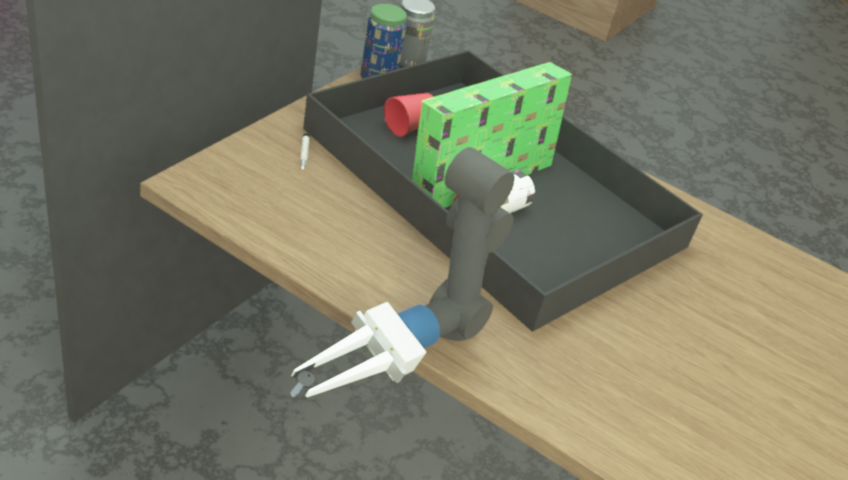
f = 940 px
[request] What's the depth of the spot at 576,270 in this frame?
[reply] The camera is 154 cm from the spot at 576,270.
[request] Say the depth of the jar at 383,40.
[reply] About 181 cm from the camera.
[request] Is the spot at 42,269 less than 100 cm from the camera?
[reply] no
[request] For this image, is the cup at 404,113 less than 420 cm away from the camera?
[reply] yes
